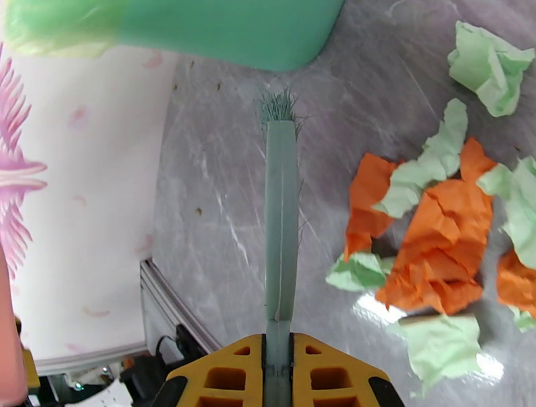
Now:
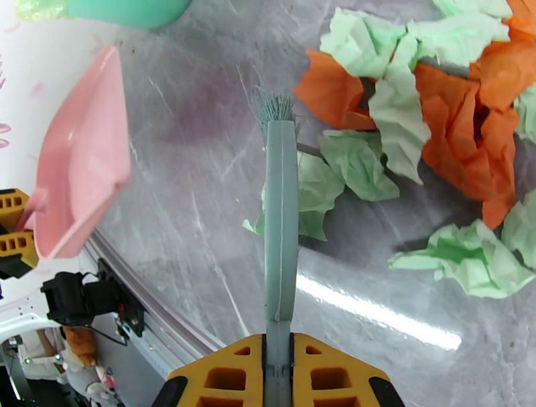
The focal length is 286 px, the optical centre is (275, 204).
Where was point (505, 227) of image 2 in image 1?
out of view
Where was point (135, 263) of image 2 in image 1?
hidden
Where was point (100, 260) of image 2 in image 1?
[181, 327]
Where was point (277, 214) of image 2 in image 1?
moved
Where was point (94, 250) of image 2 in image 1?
[168, 308]
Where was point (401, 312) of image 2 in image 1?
out of view
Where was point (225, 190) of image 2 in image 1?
[396, 360]
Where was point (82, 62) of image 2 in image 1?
[135, 80]
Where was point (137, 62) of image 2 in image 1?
[229, 109]
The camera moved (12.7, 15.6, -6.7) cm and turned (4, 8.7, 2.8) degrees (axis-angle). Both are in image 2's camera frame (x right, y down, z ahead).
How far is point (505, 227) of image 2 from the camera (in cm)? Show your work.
Same point in image 1: out of view, so can't triangulate
Estimated depth ≈ 12.9 cm
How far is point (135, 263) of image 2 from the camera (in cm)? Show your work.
Same point in image 1: hidden, so can't triangulate
Estimated depth ≈ 39.3 cm
